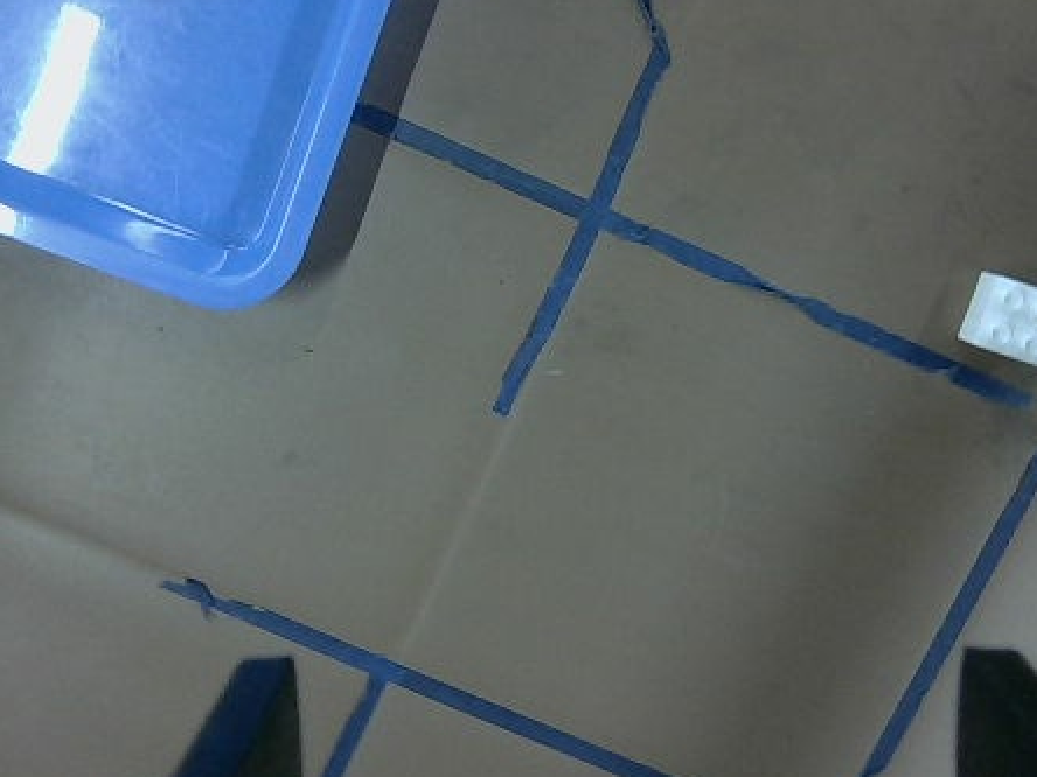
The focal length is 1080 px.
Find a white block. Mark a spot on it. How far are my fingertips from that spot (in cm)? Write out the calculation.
Where the fingertips would meet: pixel (624, 685), depth ≈ 16.0 cm
White block: pixel (1012, 316), depth ≈ 47.3 cm
Ahead = object depth − fingertip depth = 47.3 − 16.0 = 31.3 cm
Right of the fingertips ≈ 19.1 cm
Down from the fingertips ≈ -4.4 cm
Distance = √(ahead² + right² + down²) = √(31.3² + 19.1² + (-4.4)²) = 36.9 cm
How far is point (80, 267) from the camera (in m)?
0.489
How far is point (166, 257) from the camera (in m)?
0.468
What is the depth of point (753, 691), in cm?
51.9
